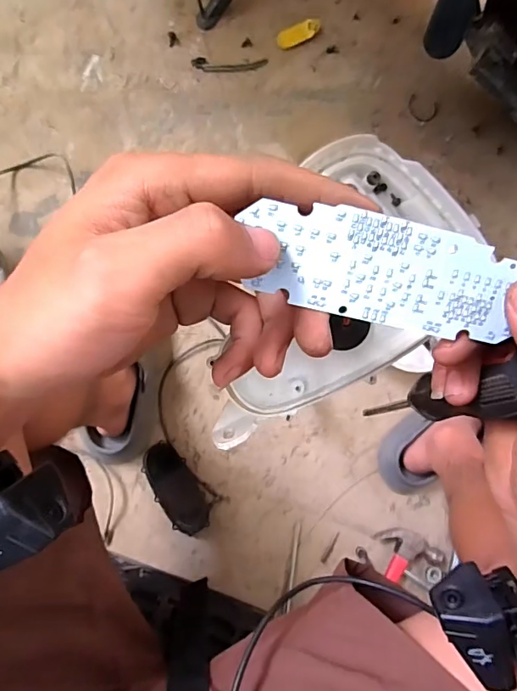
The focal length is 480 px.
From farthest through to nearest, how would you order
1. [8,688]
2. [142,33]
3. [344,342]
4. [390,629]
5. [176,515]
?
[142,33]
[176,515]
[390,629]
[8,688]
[344,342]

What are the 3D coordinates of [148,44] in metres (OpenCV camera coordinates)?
(-0.168, -0.459, 0.740)

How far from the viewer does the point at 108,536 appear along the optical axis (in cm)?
65.1

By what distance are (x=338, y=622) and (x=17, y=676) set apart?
0.227 m

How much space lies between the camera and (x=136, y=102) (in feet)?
2.404

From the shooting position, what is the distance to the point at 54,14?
0.721 meters

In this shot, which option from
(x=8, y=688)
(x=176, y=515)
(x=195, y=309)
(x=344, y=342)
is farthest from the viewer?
(x=176, y=515)

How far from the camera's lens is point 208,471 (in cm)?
68.5

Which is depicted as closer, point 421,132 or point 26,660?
point 26,660

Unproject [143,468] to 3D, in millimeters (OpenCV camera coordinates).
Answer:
(-159, 169, 670)

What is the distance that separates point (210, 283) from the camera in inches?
7.89

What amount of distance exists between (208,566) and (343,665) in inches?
13.89

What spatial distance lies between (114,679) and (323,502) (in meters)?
0.396

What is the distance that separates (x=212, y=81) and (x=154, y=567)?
715mm

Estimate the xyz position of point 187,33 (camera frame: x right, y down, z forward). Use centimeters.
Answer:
(-11.0, -48.4, 75.3)

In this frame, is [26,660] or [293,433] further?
[293,433]

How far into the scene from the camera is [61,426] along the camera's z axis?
42.9 cm

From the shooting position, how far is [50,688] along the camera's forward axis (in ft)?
1.017

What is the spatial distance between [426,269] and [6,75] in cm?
77.5

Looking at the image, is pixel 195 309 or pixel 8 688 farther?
pixel 8 688

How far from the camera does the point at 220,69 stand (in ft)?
2.469

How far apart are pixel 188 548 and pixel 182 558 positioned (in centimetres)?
1.4

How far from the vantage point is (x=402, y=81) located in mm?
786
